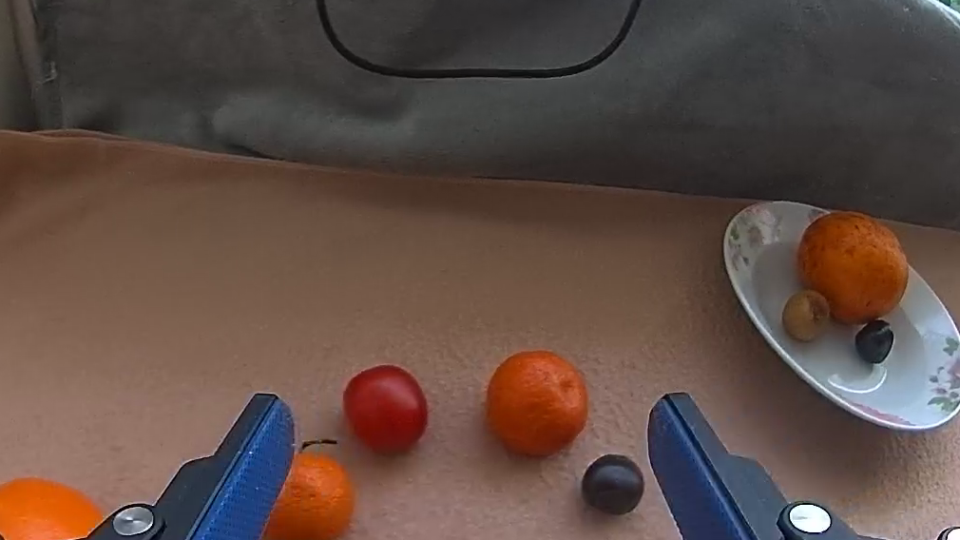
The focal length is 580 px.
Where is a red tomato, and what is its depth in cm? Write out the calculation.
Location: (386, 406)
Opposite edges: (371, 367), (400, 453)
Apparent size = sqrt((400 - 371)^2 + (453 - 367)^2) = 91 px
True size ≈ 3.4 cm
Distance = focal length * true size / apparent size = 580 * 3.4 / 91 = 21.7 cm
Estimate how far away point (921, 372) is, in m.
0.26
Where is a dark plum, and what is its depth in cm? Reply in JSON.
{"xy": [611, 484], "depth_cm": 19.7}
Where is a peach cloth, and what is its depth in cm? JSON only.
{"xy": [198, 280], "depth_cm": 25.5}
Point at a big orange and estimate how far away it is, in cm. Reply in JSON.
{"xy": [31, 513], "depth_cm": 11.8}
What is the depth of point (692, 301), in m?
0.30
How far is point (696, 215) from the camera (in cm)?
34.9
